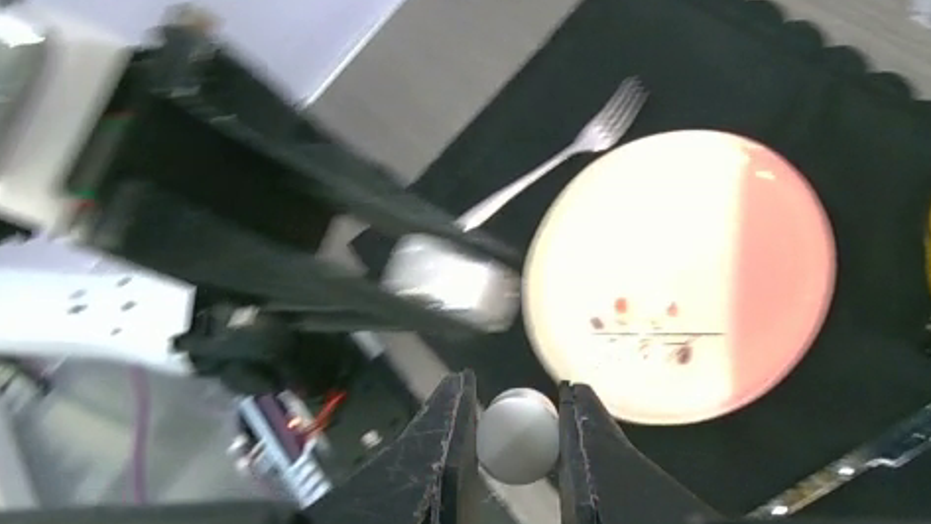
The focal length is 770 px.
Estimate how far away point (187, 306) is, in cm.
50.4
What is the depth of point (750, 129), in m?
0.54
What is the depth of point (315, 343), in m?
0.58
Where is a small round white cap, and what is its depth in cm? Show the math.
Location: (516, 434)
Edge pixels: (518, 389), (518, 485)
Span in pixels = 485 - 389 = 96 px
Real span ≈ 1.6 cm
Depth = focal length * real span / span in pixels = 770 * 1.6 / 96 = 12.8 cm
